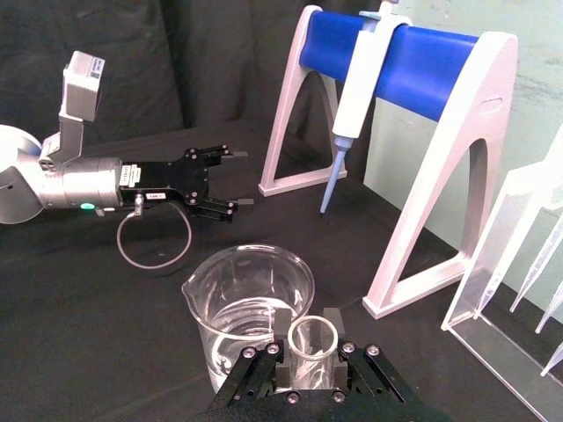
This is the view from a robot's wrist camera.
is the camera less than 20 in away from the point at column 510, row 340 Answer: yes
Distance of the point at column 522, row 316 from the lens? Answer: The depth is 379 mm.
